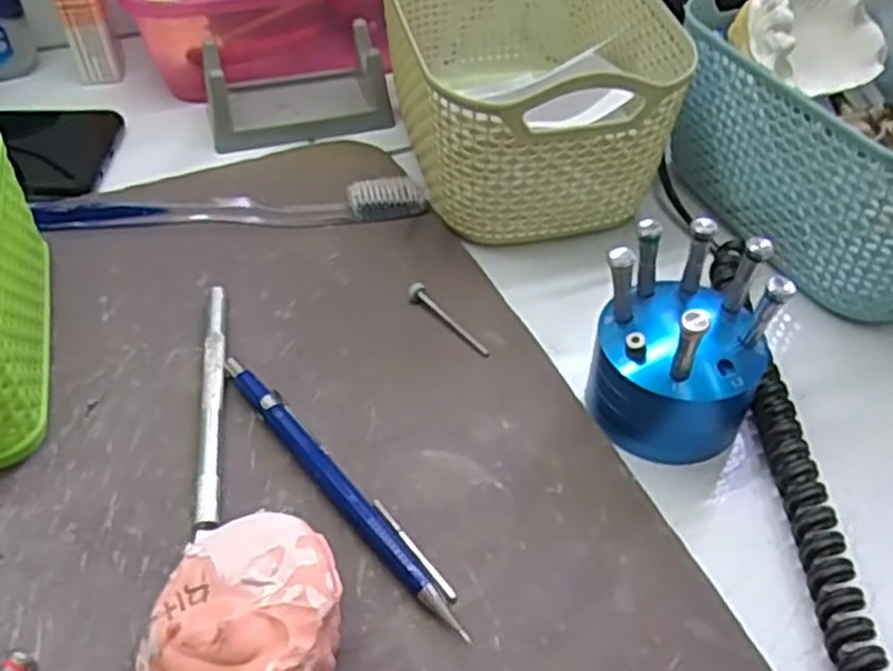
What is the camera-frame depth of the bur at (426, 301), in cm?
33.7
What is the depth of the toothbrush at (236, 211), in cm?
38.2
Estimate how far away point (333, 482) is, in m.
0.275
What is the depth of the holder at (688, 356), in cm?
28.8
